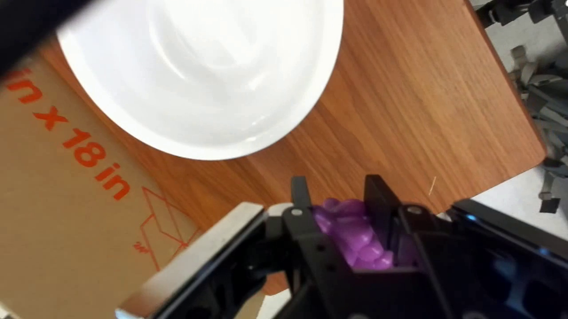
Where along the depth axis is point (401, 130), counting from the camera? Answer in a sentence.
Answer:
I'd estimate 316 millimetres.
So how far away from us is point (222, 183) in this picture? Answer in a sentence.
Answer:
The depth is 365 millimetres.
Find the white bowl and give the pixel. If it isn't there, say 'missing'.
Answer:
(209, 132)
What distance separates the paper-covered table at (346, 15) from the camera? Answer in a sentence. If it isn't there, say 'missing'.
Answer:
missing
